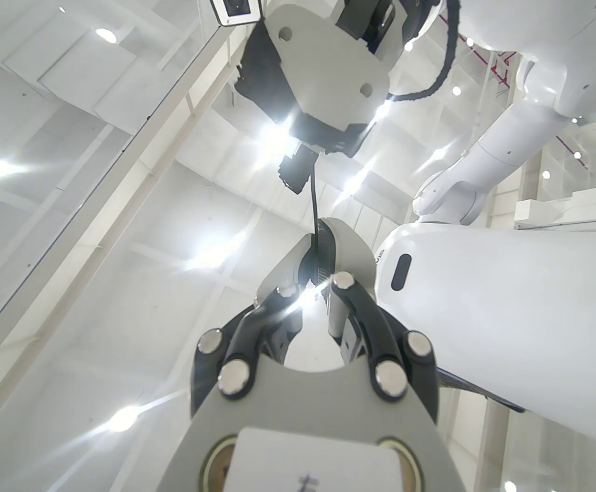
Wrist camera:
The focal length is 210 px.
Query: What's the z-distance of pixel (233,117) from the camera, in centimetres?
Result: Around 522.5 centimetres.
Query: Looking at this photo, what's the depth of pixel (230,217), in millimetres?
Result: Around 5092 millimetres.
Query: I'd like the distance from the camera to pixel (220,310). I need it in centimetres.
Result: Around 479.6 centimetres.
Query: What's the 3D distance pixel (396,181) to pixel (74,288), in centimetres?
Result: Around 667.3 centimetres.
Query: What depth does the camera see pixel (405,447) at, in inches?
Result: Around 1.9 inches.
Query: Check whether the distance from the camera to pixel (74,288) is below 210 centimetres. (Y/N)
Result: N.
